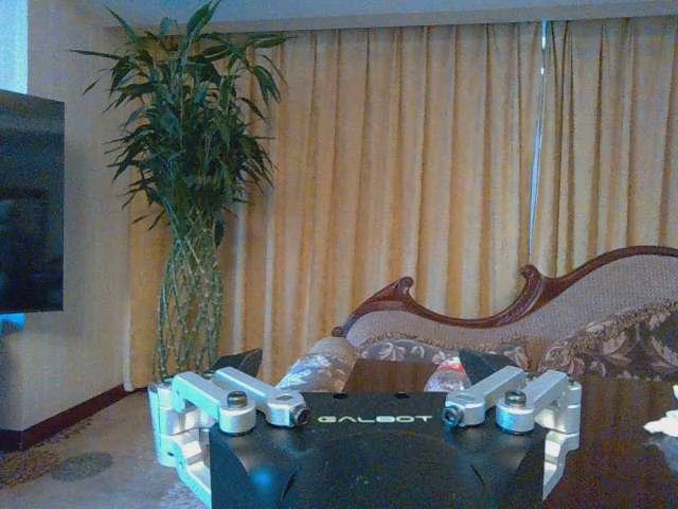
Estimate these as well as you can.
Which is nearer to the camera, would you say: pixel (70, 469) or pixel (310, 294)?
pixel (70, 469)
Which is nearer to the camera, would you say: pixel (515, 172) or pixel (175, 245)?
pixel (175, 245)
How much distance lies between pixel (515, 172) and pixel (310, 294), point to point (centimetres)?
138 centimetres
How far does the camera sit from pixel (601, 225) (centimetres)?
234 centimetres
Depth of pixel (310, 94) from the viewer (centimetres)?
251 centimetres
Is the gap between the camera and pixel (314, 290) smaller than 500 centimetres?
yes
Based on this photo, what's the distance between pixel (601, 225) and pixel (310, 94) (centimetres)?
184 centimetres
